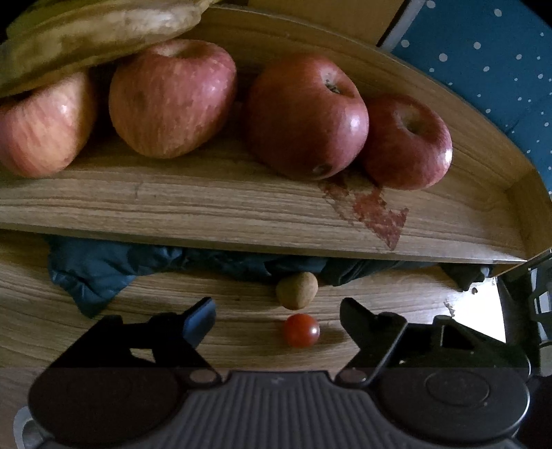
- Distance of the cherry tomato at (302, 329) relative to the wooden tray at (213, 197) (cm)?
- ~10.0 cm
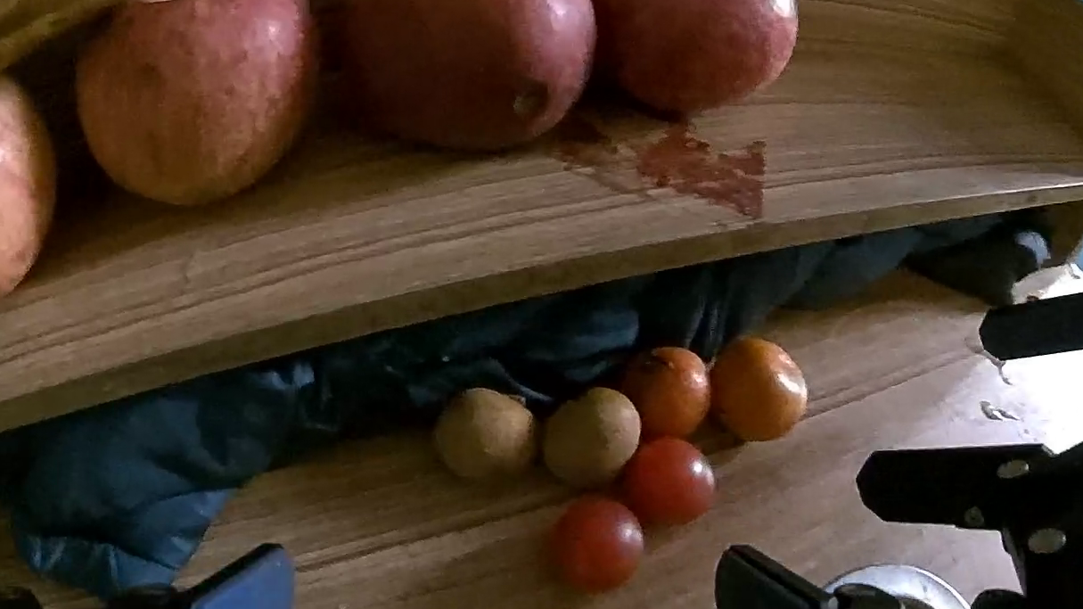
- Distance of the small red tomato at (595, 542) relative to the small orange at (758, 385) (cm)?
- ~7.1 cm
